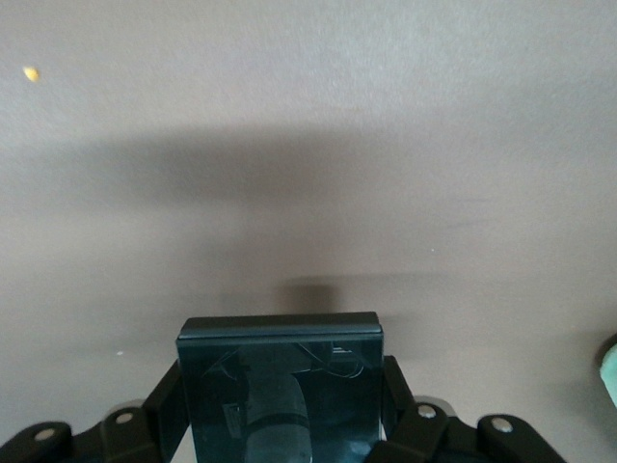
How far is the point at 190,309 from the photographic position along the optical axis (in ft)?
0.597

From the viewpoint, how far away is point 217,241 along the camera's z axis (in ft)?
0.562

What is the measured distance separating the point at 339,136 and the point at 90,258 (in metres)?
0.129

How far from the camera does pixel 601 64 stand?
5.79 inches

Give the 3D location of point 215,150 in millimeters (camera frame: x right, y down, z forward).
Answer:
(-41, -35, 159)

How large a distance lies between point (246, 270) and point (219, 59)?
0.091 metres

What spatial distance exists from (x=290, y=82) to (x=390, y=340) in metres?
0.129

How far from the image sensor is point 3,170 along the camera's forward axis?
6.40 inches

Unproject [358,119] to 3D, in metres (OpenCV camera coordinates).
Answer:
(0.020, -0.047, 0.155)

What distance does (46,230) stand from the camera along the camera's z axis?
0.171 metres

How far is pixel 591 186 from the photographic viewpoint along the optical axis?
162mm

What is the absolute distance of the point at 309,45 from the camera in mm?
147

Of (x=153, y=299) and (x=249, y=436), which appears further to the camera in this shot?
(x=153, y=299)

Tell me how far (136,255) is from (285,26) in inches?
4.70

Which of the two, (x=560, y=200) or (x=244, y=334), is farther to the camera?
(x=560, y=200)

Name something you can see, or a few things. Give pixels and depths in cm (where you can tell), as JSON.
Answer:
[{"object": "green plush toy", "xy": [609, 370]}, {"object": "black glossy phone", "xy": [281, 377], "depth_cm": 12.8}]

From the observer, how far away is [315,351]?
12.6 cm

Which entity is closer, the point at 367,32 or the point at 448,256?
the point at 367,32
